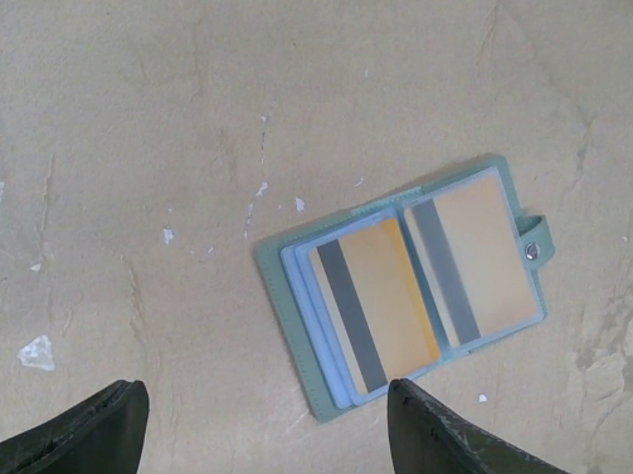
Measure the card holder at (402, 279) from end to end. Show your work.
Physical size: about 16.6 cm
Edge pixels: (285, 334), (548, 235)
Size in pixels = sqrt((548 - 285)^2 + (334 - 235)^2) = 281 px
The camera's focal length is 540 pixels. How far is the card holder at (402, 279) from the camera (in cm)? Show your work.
Distance from the camera = focal length * physical size / size in pixels = 540 * 16.6 / 281 = 31.9 cm
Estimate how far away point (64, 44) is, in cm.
25.1
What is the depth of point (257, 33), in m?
0.28
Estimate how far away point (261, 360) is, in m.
0.29
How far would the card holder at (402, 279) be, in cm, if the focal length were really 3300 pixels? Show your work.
Distance from the camera = focal length * physical size / size in pixels = 3300 * 16.6 / 281 = 194.9 cm
